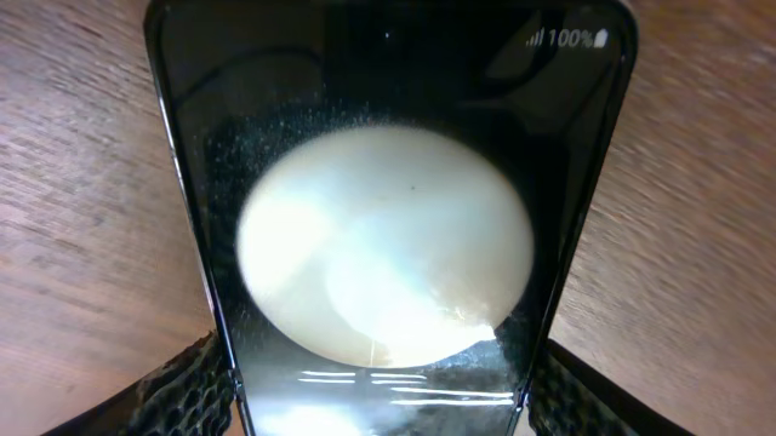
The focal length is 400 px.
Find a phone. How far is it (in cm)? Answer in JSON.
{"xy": [494, 76], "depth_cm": 6.0}
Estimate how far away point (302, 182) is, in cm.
6.7
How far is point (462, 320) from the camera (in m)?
0.082
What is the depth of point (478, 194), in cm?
6.8
